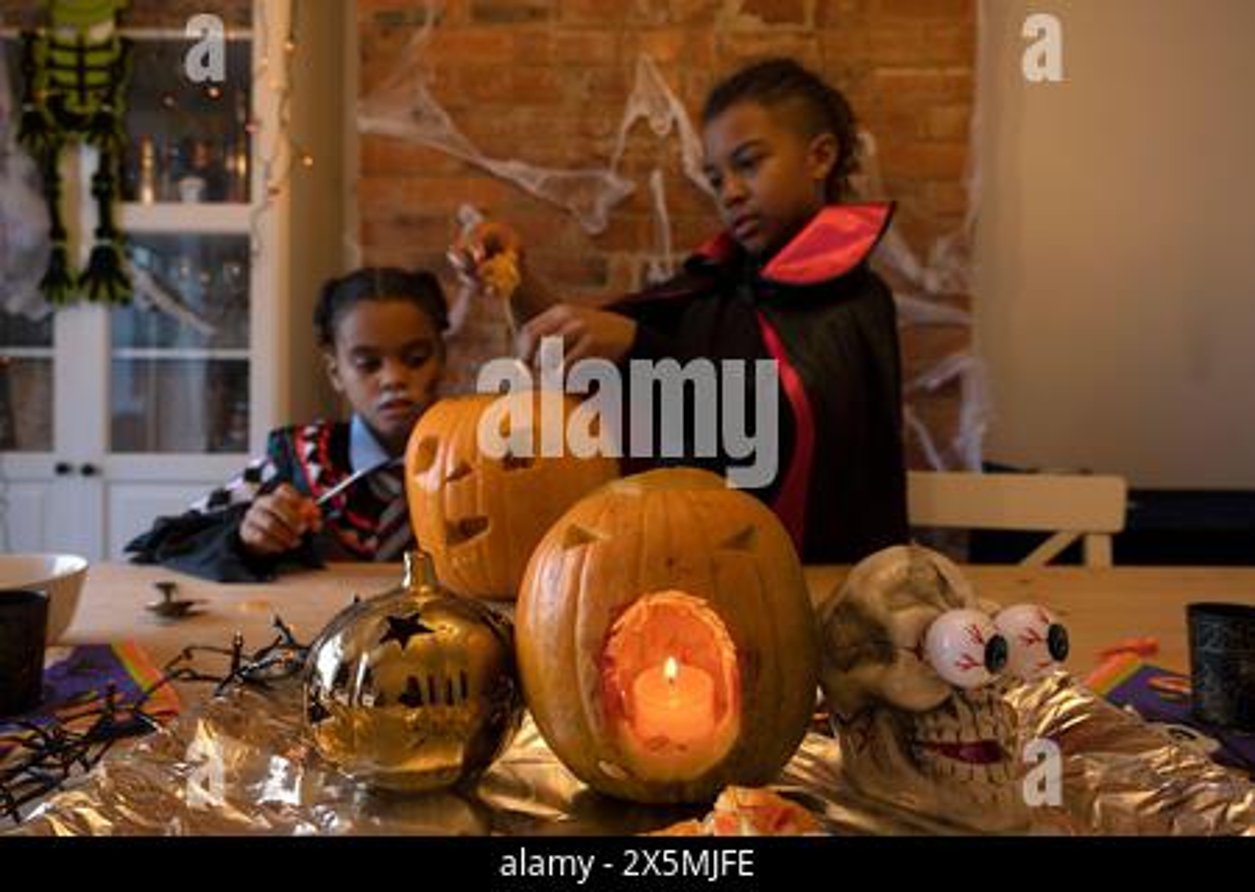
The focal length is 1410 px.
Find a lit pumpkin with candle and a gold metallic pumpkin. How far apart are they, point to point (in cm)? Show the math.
Lit pumpkin with candle: pixel (667, 639), depth ≈ 98.3 cm
Gold metallic pumpkin: pixel (414, 687), depth ≈ 98.3 cm
Gap in the image plane ≈ 18.0 cm
Depth gap = 98.3 - 98.3 = 0.0 cm
Straight-line distance = √(gap in the image plane² + depth gap²) = √(18.0² + 0.0²) = 18.0 cm
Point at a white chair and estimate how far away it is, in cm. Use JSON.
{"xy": [1024, 508], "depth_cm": 220.8}
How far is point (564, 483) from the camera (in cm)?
152.4
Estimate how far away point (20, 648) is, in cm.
121.0
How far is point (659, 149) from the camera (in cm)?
318.4
